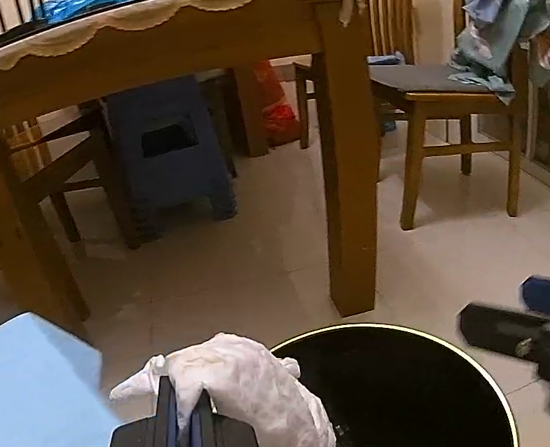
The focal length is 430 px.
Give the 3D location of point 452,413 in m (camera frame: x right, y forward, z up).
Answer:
(0.175, 0.351, -0.167)

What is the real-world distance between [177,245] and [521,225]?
3.995 feet

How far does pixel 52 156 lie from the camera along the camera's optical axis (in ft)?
3.703

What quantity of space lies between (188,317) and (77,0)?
101.0 centimetres

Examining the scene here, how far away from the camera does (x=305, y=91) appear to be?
78.10 inches

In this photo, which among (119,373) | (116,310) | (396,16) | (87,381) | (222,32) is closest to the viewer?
(87,381)

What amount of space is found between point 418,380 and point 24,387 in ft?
1.184

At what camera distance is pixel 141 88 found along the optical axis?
1.312 meters

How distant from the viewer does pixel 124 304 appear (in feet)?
3.950

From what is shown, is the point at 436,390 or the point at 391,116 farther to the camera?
the point at 391,116

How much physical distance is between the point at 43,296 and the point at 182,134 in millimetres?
800

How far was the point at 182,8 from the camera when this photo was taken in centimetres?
65.6

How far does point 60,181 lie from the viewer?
109.2cm

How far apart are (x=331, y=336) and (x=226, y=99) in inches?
70.26

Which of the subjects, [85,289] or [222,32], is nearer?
[222,32]

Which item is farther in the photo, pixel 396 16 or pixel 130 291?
pixel 396 16

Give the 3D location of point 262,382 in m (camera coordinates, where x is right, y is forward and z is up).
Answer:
(-0.002, 0.113, -0.044)

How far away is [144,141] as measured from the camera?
1407 mm

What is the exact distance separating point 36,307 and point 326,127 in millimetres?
734

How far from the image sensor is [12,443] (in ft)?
0.825

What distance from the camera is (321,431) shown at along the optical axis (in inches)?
5.01

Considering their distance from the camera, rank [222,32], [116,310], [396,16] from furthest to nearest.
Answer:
[396,16], [116,310], [222,32]

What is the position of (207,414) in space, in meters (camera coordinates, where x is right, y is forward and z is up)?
(-0.014, 0.089, -0.043)
